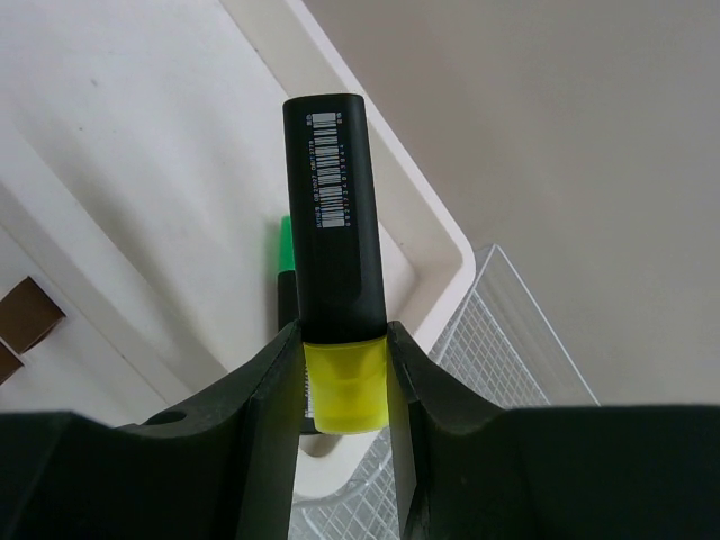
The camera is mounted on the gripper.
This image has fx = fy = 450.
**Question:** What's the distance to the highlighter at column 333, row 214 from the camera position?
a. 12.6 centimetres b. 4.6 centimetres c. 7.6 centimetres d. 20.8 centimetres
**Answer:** a

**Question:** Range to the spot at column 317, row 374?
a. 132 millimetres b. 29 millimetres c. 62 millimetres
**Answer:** a

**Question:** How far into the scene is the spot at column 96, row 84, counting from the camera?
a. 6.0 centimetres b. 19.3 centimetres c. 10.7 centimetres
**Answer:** b

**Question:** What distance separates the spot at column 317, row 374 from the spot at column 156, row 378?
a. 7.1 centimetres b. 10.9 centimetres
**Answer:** a

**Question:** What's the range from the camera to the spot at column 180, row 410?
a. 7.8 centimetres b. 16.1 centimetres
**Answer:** a

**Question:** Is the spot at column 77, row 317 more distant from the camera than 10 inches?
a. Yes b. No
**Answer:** b

